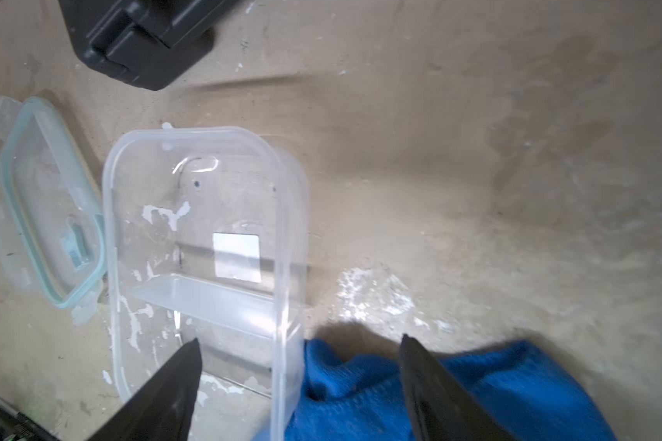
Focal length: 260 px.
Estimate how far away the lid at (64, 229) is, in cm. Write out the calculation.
Real span ≈ 22.0 cm
Endpoints: (17, 118), (90, 290)
Span in pixels = √((90 − 17)² + (290 − 118)²) = 187 px
Depth = focal length × real span / span in pixels = 260 × 22.0 / 187 = 30.6 cm
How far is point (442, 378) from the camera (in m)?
0.073
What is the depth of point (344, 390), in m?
0.163
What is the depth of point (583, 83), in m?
0.125
